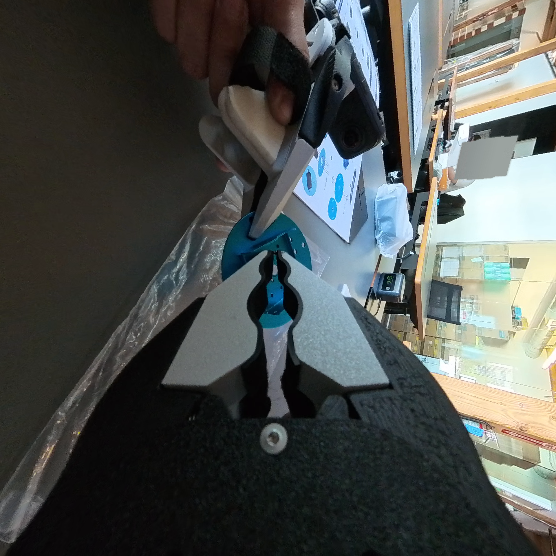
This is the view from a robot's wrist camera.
<question>Please compare the point at <163, 431> and the point at <498, 327> and say which is nearer to the camera. Answer in a sentence.</question>
<answer>The point at <163, 431> is closer.</answer>
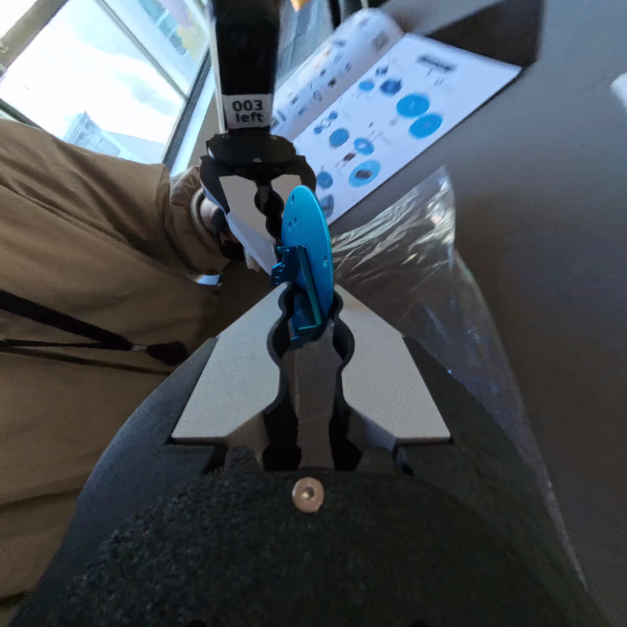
<question>Please compare the point at <355, 45> and the printed sheet seen at <390, 115> and say which is nearer to the camera. Answer in a sentence.</question>
<answer>The printed sheet seen at <390, 115> is closer.</answer>
